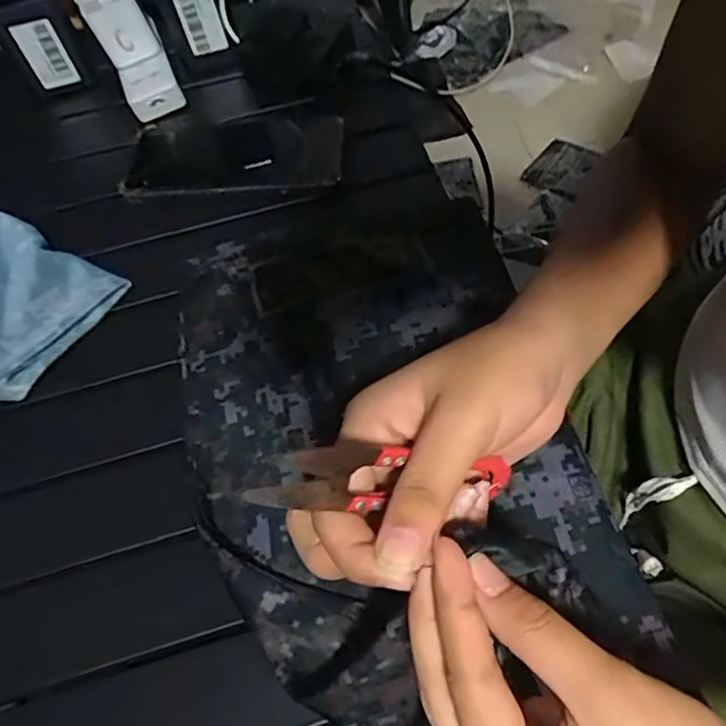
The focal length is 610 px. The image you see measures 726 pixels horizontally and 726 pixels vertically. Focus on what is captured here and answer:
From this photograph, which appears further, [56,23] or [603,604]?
[56,23]

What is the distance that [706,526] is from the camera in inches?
13.03

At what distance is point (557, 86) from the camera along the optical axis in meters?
1.24

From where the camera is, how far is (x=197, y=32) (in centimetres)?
55.1

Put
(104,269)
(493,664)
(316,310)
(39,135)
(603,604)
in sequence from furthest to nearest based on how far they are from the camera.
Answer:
(39,135) → (104,269) → (316,310) → (603,604) → (493,664)

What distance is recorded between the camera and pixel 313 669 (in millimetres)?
282

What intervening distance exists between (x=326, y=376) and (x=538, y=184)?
0.82 metres

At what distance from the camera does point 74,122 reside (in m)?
0.56

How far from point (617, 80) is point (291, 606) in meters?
1.26

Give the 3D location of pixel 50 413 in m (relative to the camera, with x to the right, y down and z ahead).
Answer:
(-0.189, 0.034, 0.399)

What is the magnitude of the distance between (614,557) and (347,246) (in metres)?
0.26

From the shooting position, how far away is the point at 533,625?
17.0 centimetres

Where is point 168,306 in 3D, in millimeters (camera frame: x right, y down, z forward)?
(-128, -35, 436)

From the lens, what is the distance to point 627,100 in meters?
1.16

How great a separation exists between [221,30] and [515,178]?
0.66 m

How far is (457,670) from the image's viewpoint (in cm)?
16.6

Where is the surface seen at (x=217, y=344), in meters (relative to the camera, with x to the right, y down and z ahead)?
(-0.090, -0.009, 0.407)

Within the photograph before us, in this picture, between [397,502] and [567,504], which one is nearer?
[397,502]

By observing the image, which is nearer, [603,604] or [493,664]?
[493,664]

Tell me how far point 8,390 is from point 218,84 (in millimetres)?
324

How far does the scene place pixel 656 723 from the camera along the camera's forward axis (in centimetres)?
15.0

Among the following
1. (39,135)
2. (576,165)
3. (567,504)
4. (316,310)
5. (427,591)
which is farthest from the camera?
(576,165)

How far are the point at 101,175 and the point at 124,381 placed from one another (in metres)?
0.23
